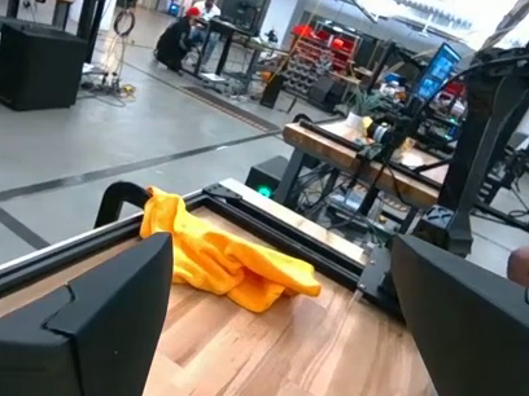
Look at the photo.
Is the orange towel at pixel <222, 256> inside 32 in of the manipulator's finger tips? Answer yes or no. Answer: yes
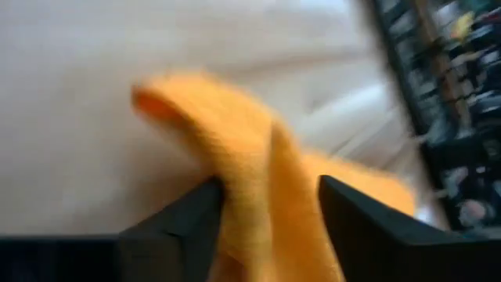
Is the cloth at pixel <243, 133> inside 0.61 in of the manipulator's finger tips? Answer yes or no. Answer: no
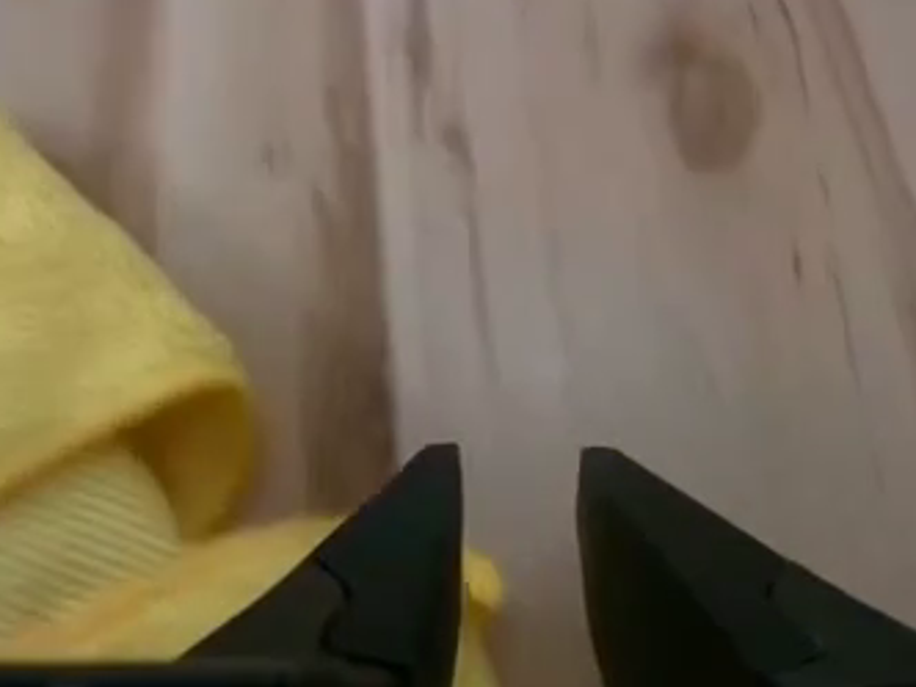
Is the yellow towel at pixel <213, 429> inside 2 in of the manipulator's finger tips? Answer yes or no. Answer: no
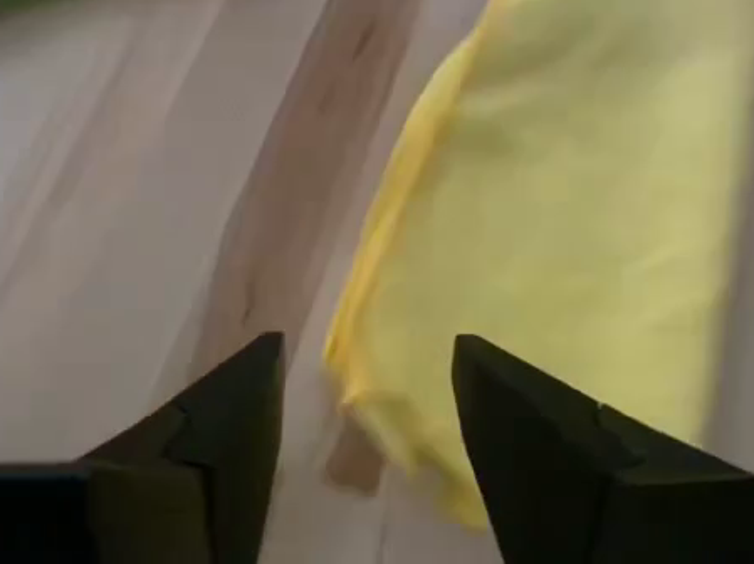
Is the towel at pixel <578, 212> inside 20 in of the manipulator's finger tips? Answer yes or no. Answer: yes
